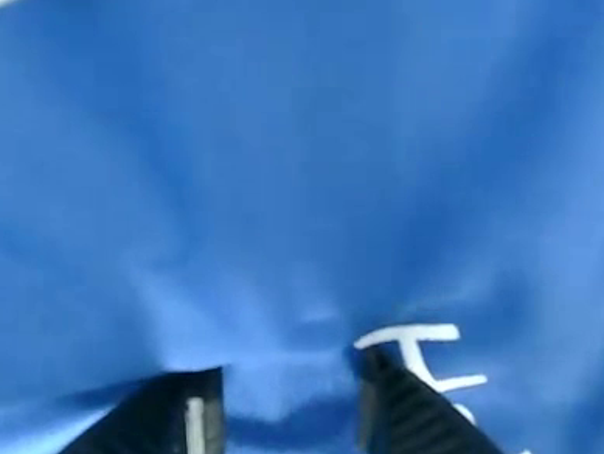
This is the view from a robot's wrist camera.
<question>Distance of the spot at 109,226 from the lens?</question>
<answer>100mm</answer>
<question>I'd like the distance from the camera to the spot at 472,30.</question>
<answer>100mm</answer>
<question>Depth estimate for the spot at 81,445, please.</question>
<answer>99mm</answer>
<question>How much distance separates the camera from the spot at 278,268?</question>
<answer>111mm</answer>
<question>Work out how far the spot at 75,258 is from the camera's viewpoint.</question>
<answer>102mm</answer>
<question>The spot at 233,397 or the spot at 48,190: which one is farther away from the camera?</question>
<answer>The spot at 233,397</answer>
